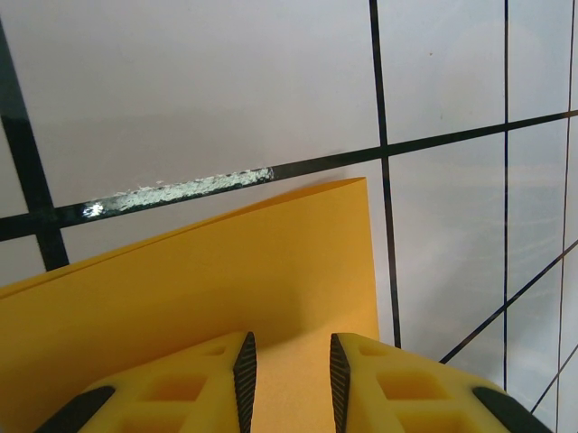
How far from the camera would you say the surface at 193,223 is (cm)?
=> Roughly 8.3 cm.
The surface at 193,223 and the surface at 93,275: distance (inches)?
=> About 0.9 in apart.
